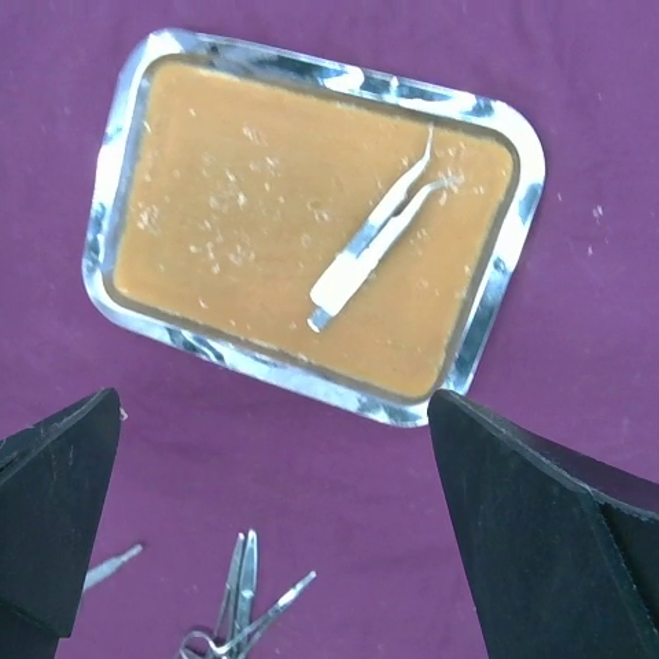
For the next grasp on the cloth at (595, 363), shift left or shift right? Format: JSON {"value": "right"}
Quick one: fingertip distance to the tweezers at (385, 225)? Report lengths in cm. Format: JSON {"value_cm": 20.0}
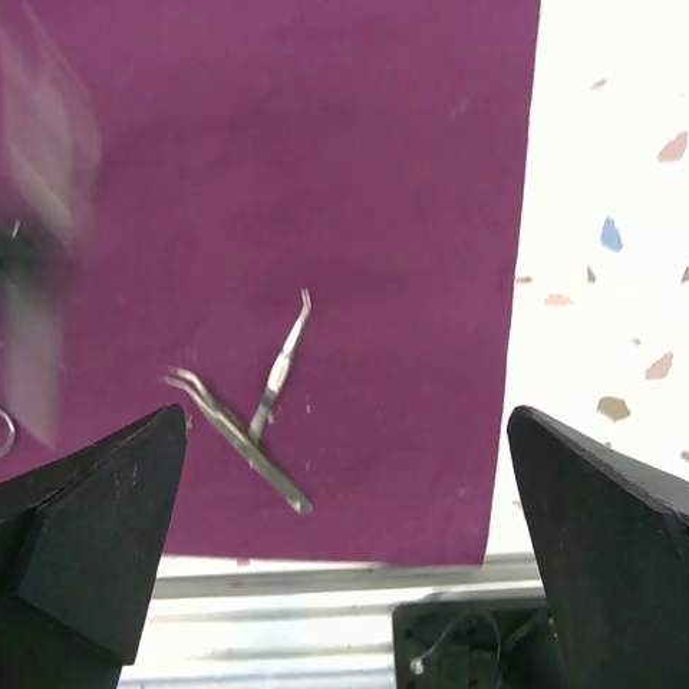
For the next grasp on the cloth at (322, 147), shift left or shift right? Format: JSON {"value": "left"}
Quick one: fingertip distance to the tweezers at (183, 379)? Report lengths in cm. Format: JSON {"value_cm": 20.1}
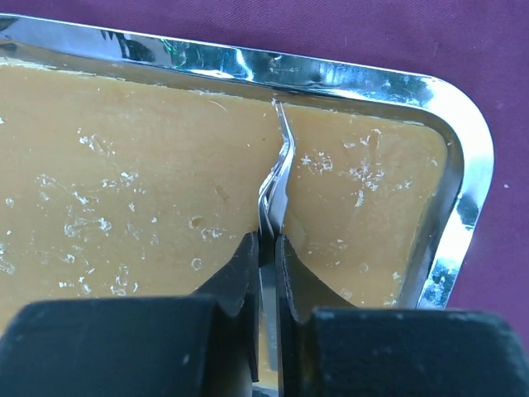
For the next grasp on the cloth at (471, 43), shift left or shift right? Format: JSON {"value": "right"}
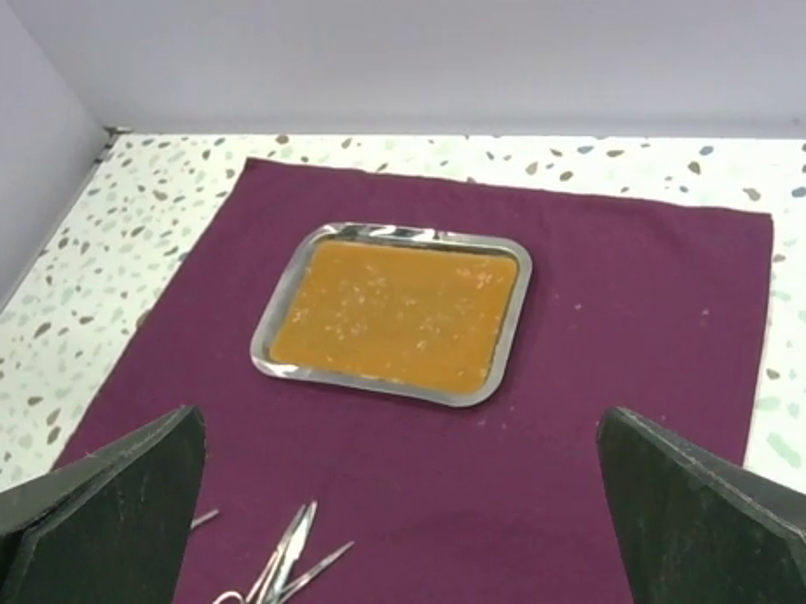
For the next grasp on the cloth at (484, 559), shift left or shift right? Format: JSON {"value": "right"}
